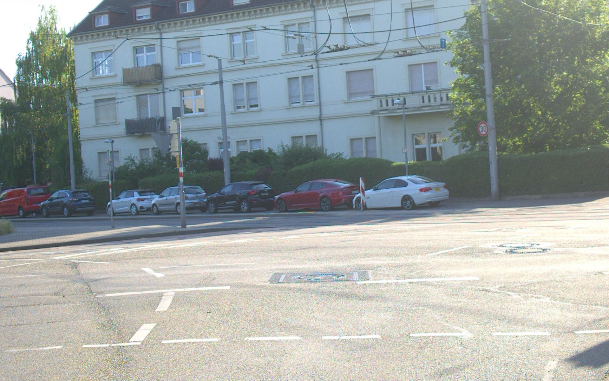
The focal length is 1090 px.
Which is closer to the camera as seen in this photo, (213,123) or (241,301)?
(241,301)

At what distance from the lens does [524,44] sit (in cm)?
4723

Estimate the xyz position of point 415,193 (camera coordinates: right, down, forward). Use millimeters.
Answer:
(4650, 267, 44748)

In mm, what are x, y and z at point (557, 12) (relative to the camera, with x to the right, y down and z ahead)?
(11261, -7635, 47921)

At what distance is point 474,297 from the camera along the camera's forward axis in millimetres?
11781

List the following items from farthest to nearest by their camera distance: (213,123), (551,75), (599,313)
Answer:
(213,123), (551,75), (599,313)

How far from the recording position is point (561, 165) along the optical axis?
142 ft

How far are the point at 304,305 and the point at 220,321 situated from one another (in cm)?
124

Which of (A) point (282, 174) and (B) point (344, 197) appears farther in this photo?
(A) point (282, 174)

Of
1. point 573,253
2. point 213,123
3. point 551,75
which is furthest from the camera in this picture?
point 213,123

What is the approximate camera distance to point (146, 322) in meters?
10.9

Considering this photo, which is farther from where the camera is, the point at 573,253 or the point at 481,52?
the point at 481,52

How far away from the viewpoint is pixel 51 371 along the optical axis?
8.39m

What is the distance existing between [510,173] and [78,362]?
37853 mm

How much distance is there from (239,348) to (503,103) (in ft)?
132

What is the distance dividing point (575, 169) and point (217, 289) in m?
32.6

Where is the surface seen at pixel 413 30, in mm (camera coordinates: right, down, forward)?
(6980, -9749, 68561)

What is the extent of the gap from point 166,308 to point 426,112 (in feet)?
189

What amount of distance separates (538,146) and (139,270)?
36185mm

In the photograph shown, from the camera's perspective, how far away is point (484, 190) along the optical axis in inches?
1818

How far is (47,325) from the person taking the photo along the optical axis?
10957 millimetres

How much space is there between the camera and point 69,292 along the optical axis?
13.9m

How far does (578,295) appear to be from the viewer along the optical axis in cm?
1176
